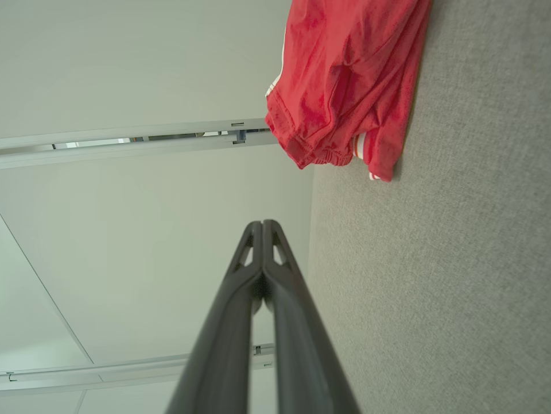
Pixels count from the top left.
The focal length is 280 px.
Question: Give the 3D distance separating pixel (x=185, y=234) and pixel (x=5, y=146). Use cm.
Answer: 46.9 cm

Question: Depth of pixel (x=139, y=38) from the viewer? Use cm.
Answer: 55.2 cm

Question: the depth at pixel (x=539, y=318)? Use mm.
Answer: 140 mm

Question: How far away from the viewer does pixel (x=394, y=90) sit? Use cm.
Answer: 20.1 cm

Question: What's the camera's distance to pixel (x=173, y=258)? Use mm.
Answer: 817 mm

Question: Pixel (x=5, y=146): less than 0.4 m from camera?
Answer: Nope

